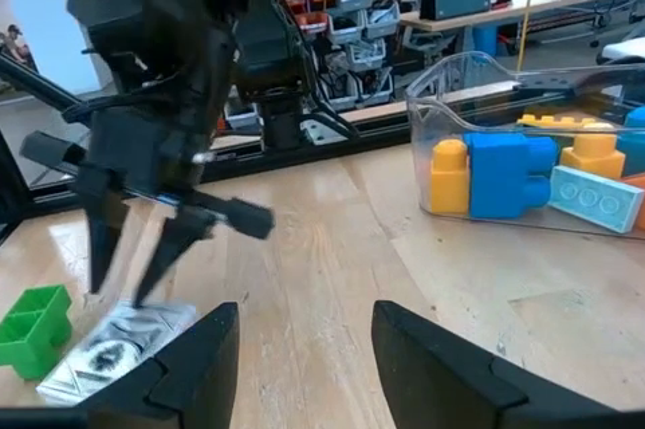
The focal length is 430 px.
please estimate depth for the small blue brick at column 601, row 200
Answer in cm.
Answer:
31.4 cm.
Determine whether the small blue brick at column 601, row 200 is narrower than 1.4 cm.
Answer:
Nope.
